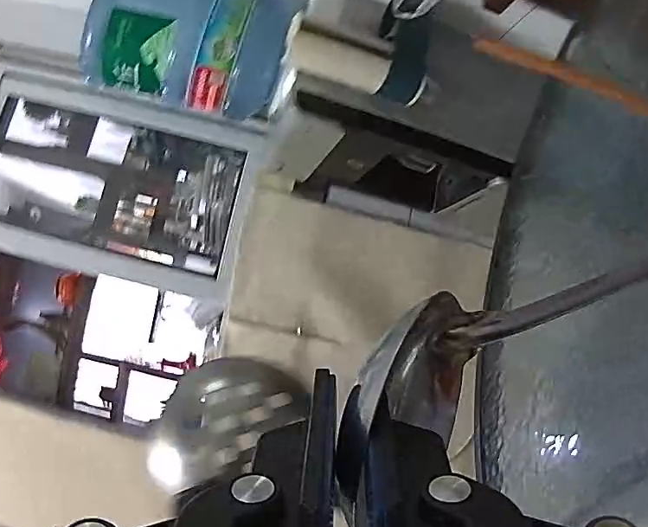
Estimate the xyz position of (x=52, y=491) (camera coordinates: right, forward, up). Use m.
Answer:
(-0.609, 1.001, -0.510)

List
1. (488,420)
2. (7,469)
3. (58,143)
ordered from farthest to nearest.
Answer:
1. (58,143)
2. (7,469)
3. (488,420)

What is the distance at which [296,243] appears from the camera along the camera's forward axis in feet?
3.89

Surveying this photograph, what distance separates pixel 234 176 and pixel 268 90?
0.31 m

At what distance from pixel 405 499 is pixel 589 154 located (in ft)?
1.54

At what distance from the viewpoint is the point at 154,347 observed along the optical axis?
4.177 feet

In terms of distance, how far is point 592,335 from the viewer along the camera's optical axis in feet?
1.34

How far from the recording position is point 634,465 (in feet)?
1.05

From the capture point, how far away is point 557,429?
1.379 feet

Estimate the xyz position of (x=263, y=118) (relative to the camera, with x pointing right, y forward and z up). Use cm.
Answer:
(-14.4, 121.7, 33.9)

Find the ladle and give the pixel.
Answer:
(417, 369)

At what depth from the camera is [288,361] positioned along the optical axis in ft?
3.76

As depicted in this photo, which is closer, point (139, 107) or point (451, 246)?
point (139, 107)

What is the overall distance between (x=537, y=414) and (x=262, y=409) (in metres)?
0.36

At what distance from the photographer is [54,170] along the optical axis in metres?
1.23

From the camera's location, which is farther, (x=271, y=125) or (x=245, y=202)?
(x=245, y=202)

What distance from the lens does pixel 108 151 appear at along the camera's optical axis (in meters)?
1.26

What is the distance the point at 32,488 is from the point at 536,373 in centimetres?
108.1
